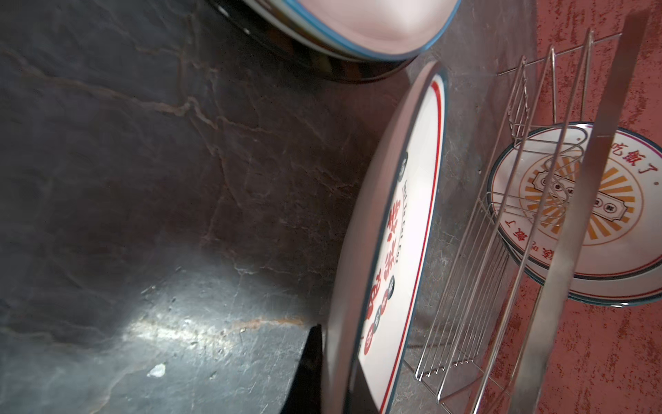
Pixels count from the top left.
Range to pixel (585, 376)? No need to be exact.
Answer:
~56 centimeters
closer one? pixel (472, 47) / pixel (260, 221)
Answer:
Pixel (260, 221)
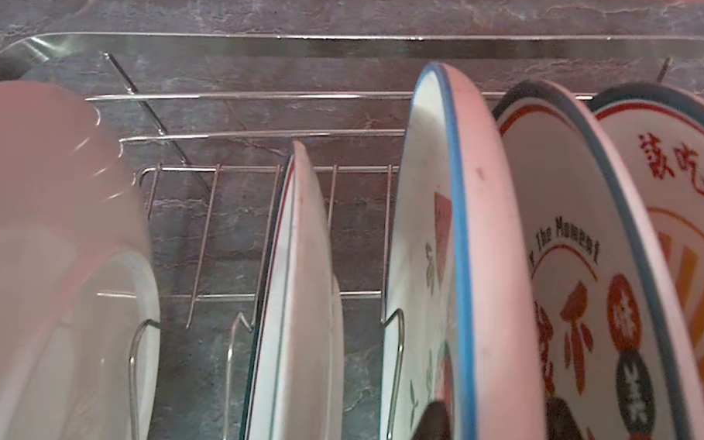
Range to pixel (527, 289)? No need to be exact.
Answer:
~8 centimeters
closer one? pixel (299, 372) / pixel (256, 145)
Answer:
Pixel (299, 372)
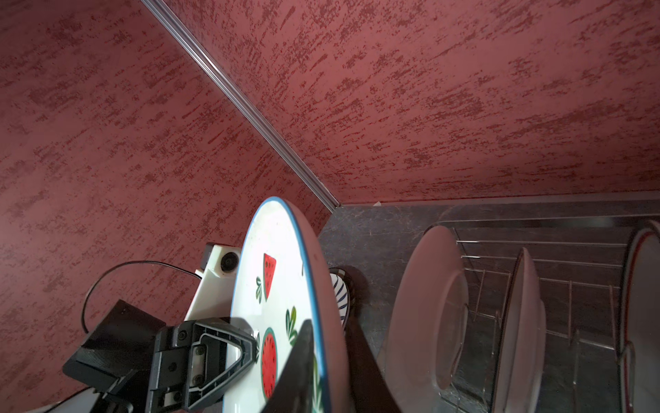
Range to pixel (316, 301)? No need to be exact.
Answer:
~7 centimeters
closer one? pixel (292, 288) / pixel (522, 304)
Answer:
Pixel (292, 288)
